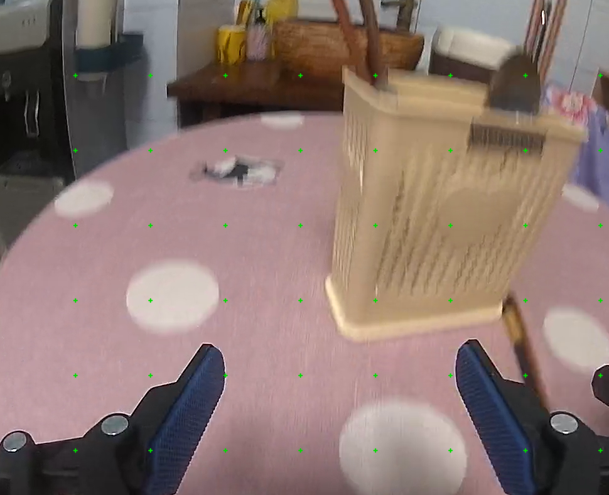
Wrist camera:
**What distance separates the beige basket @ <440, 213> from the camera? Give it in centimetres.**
19.6 cm

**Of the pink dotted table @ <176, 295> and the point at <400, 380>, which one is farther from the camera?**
the pink dotted table @ <176, 295>

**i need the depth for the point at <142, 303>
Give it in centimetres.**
26.1 cm

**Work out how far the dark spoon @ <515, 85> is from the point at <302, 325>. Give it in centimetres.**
21.6 cm

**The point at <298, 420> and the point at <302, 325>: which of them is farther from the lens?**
the point at <302, 325>

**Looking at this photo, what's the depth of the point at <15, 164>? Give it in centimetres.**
75.3 cm

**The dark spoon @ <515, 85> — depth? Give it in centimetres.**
20.7 cm

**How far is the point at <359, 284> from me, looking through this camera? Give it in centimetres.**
22.5 cm

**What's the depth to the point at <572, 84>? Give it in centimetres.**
103.2 cm

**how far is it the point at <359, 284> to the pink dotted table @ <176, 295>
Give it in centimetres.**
13.5 cm

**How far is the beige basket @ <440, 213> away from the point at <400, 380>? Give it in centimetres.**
10.6 cm

